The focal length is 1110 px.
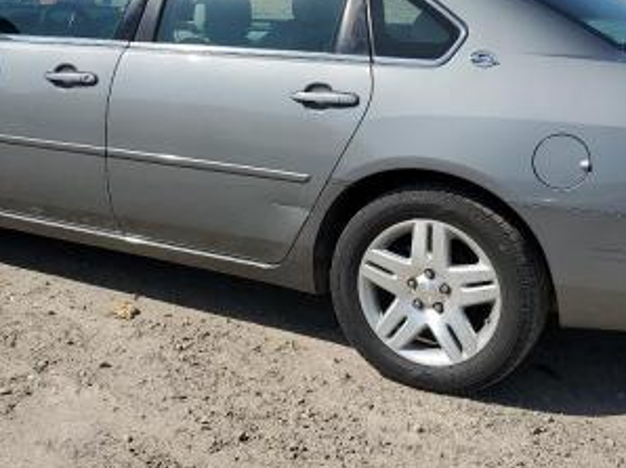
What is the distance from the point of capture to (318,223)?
414 centimetres

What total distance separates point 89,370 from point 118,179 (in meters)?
0.80

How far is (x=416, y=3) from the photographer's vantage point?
13.2 ft

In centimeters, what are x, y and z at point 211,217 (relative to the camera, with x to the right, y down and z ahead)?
(-40, -7, 434)

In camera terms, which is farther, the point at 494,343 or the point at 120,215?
the point at 120,215

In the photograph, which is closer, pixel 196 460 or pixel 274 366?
pixel 196 460

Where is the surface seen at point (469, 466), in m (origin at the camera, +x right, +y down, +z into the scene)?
(0.50, 0.74, 3.56)

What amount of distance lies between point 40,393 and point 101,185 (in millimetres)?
963

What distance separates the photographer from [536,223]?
12.3 feet

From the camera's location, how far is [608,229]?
365cm

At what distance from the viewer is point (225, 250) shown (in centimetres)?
439

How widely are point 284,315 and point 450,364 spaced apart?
1.06m

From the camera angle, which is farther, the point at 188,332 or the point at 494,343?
the point at 188,332

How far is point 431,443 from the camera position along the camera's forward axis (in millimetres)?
3705

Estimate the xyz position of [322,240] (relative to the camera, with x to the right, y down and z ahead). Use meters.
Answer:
(0.04, 0.02, 4.19)

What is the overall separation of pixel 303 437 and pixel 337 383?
0.47 meters

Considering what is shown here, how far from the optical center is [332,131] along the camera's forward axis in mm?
4013

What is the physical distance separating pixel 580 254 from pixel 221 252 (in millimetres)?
1434

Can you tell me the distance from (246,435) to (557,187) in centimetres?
132

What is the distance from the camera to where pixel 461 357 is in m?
3.95

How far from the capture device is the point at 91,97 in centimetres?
450
